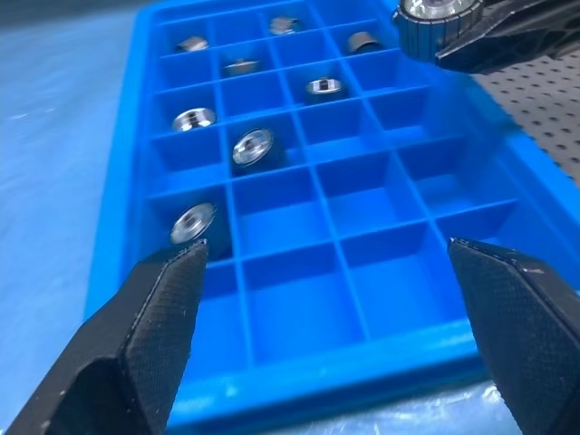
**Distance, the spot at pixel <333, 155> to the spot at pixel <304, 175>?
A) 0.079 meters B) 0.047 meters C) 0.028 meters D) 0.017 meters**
B)

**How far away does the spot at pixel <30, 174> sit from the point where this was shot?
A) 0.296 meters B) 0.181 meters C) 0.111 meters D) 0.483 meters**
A)

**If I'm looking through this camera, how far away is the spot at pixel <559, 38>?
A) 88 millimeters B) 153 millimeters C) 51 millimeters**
B)

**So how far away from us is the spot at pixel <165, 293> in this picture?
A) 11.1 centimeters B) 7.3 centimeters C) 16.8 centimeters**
B)

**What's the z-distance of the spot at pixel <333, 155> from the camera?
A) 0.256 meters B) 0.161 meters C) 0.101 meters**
A)

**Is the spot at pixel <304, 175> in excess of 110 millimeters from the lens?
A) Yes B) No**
A)

